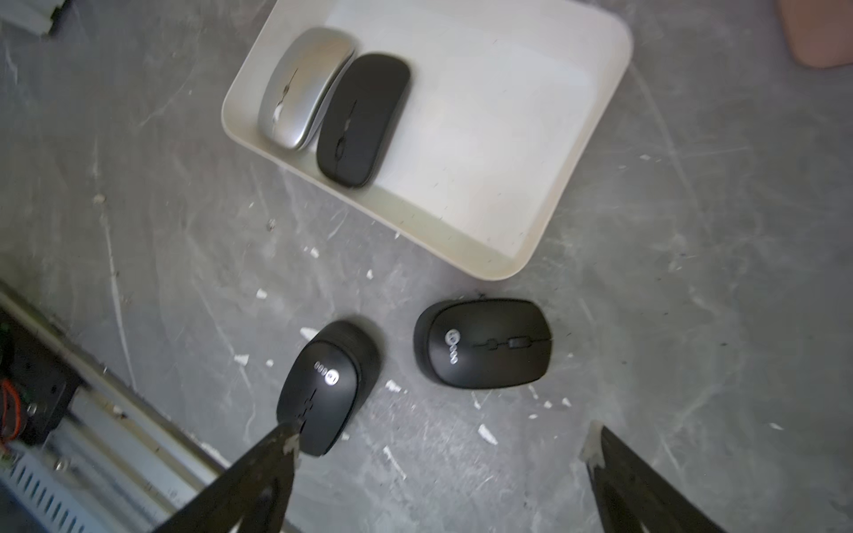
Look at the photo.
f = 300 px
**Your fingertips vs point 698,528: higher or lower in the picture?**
higher

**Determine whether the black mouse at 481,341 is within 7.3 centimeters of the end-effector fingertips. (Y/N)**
N

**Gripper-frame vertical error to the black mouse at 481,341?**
down: 4.8 centimeters

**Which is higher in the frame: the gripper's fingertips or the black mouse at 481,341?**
the black mouse at 481,341

